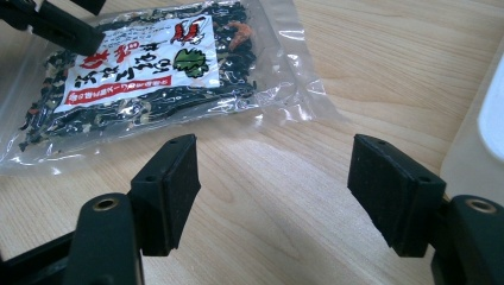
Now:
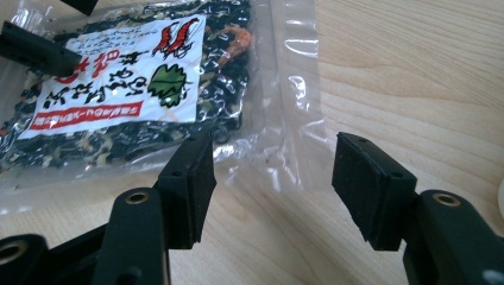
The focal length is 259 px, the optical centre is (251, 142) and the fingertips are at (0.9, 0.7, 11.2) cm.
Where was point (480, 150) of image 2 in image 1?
[427, 142]
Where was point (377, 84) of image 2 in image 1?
[344, 92]
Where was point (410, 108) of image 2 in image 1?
[371, 110]
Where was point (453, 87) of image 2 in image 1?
[405, 94]
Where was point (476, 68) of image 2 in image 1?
[421, 80]
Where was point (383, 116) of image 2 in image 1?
[349, 117]
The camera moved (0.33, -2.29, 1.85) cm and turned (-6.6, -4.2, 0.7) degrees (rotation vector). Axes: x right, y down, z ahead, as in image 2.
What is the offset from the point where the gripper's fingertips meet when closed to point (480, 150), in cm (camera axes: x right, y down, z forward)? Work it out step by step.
Same point in image 1: (427, 142)
Lens distortion: small
Without the rotation = (427, 142) rotated by (6.6, 4.2, -0.7) degrees = (458, 109)
Disparity in y = 109 - 150 = -41 px
Pixels from centre = 109 - 142 = -33 px
Depth = (focal length · move down - pixels from centre · move ahead) / disparity = (259 · (-2.29) - (-33) · 1.85) / (-41) = (-593.11 - (-61.05)) / (-41) = -532.06 / (-41) = 13.0 cm
Right of the camera = (x - centre x) · depth / focal length = (480 - 251) · 13.0 / 259 = 11.5 cm
Down from the camera = (y - centre y) · depth / focal length = (150 - 142) · 13.0 / 259 = 0.4 cm
From the fingertips = (right, down, depth) - fingertips = (11.5, 0.4, 13.0) - (0.9, 0.7, 11.2) = (10.6, -0.3, 1.8) cm
Between the fingers? no
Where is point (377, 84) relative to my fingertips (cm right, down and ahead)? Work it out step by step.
Same point in image 1: (344, 92)
Lens distortion: small
Without the rotation = (344, 92) rotated by (6.6, 4.2, -0.7) degrees = (368, 57)
Disparity in y = 57 - 84 = -27 px
Pixels from centre = 57 - 142 = -85 px
Depth = (focal length · move down - pixels from centre · move ahead) / disparity = (259 · (-2.29) - (-85) · 1.85) / (-27) = (-593.11 - (-157.25)) / (-27) = -435.86 / (-27) = 16.1 cm
Right of the camera = (x - centre x) · depth / focal length = (377 - 251) · 16.1 / 259 = 7.8 cm
Down from the camera = (y - centre y) · depth / focal length = (84 - 142) · 16.1 / 259 = -3.6 cm
From the fingertips = (right, down, depth) - fingertips = (7.8, -3.6, 16.1) - (0.9, 0.7, 11.2) = (6.9, -4.3, 4.9) cm
Between the fingers? no
